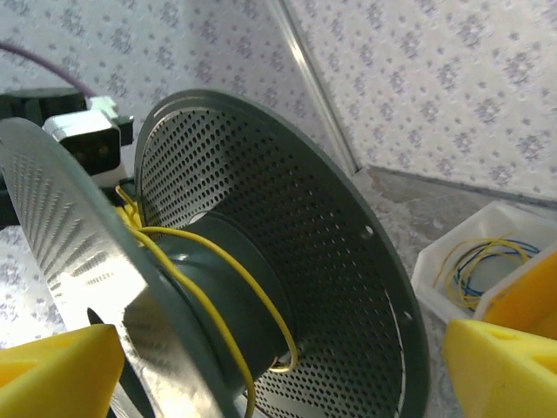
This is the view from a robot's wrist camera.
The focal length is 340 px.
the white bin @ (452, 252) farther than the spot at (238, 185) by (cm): 36
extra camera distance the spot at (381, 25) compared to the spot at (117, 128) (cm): 38
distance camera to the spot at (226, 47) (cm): 78
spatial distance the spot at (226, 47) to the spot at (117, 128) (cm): 62
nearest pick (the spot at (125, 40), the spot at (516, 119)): spot at (516, 119)
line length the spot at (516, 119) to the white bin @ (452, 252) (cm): 23
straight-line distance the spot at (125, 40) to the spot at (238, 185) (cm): 72
